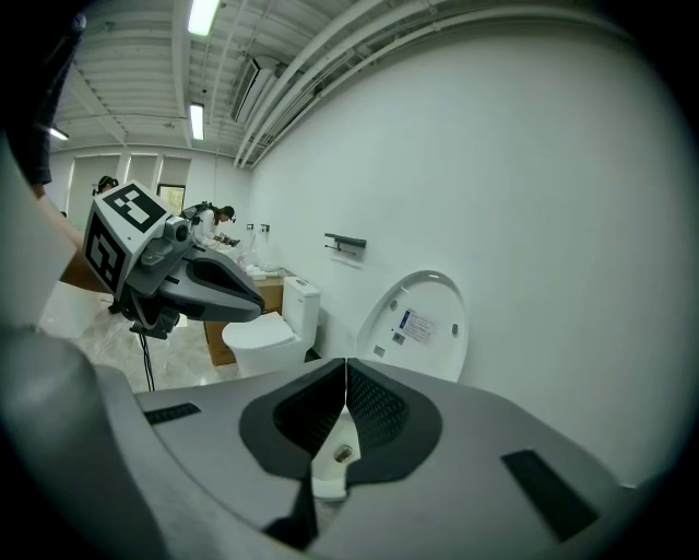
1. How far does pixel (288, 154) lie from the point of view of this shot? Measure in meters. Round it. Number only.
1.89
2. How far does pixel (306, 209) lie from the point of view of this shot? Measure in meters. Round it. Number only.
1.50
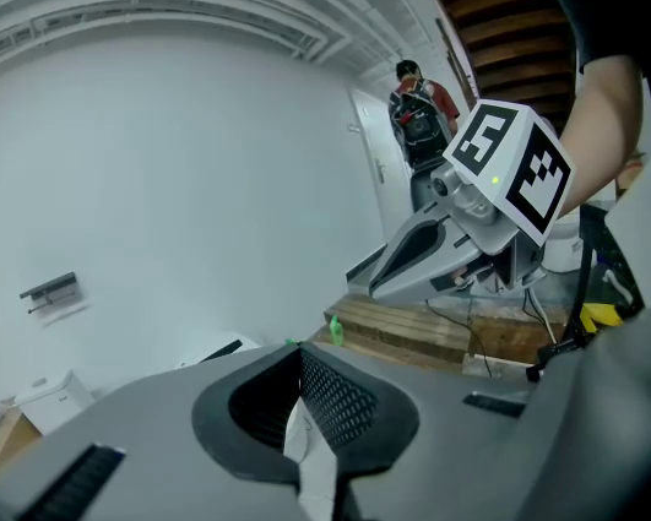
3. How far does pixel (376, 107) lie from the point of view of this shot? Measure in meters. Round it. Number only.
2.26
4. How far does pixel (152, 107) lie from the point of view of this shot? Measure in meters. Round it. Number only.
0.57
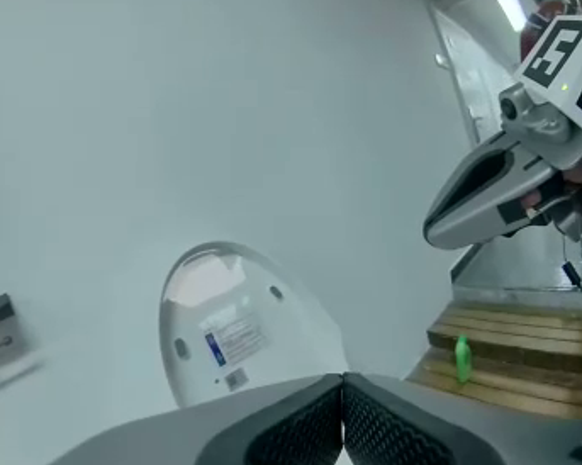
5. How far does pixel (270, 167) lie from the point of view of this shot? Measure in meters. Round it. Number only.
0.81
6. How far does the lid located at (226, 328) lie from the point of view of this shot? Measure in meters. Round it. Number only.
0.60
